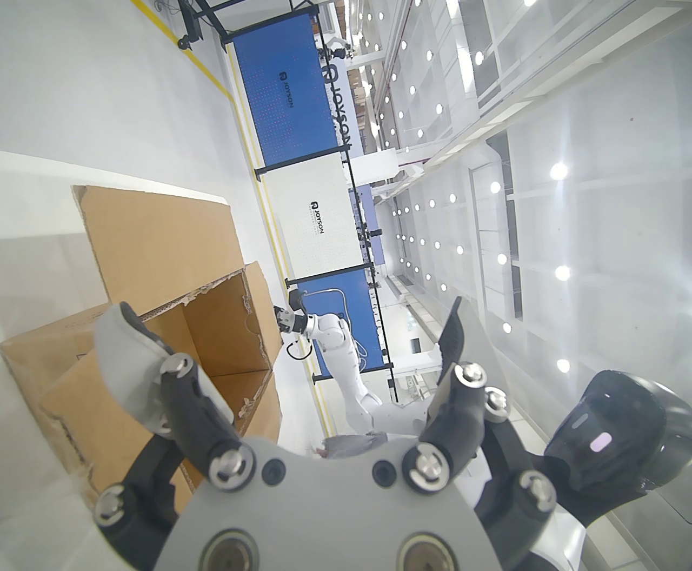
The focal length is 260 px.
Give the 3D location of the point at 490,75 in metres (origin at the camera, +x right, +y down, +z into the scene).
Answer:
(2.590, -3.486, 3.943)

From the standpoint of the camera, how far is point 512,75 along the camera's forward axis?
3.486 metres

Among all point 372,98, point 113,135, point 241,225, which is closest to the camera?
point 113,135

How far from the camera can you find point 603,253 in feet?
10.105

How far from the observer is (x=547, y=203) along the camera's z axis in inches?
148.38

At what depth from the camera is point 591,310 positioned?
3392mm

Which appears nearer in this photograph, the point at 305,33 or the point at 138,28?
the point at 138,28

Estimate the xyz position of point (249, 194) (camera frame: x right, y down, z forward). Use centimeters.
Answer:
(-86.3, -101.8, 273.5)

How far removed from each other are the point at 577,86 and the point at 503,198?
6.695 feet

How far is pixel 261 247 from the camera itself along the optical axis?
281.1 cm

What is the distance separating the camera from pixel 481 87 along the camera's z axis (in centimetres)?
416.5

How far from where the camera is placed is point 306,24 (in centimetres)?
267.0

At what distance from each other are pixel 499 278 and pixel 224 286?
595.1 cm

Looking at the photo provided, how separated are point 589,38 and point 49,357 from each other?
14.109 feet

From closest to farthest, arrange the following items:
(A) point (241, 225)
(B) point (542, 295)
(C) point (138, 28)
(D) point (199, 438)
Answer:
(D) point (199, 438), (C) point (138, 28), (A) point (241, 225), (B) point (542, 295)

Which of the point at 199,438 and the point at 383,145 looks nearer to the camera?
the point at 199,438

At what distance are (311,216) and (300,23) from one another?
2.094 m

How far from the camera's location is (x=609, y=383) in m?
0.427

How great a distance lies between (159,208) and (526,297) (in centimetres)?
574.1

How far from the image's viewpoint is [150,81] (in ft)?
4.777

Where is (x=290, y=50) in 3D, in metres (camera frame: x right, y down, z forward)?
(-0.449, -2.660, 2.733)

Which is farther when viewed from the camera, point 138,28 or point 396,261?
point 396,261

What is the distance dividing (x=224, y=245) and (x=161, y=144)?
61.63 inches
